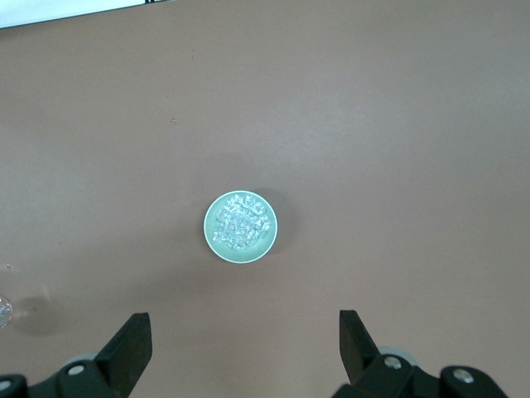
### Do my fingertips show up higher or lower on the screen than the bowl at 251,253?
lower

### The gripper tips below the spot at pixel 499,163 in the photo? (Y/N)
Y

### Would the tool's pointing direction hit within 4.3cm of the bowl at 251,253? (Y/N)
N

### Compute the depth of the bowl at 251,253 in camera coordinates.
61.1cm

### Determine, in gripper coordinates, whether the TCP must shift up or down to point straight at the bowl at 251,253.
down

